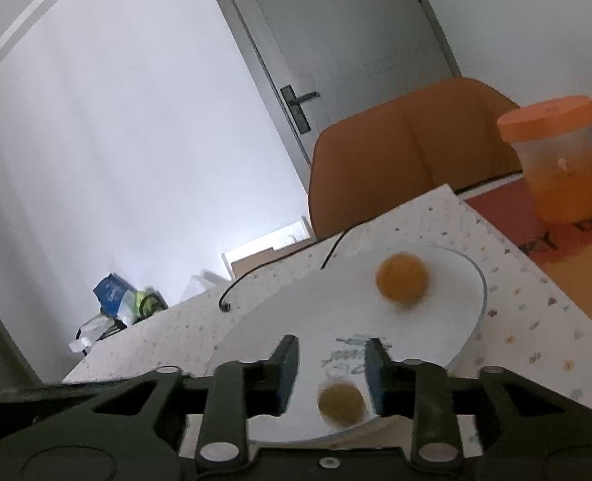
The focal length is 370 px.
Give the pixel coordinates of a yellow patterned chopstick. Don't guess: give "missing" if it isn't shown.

missing

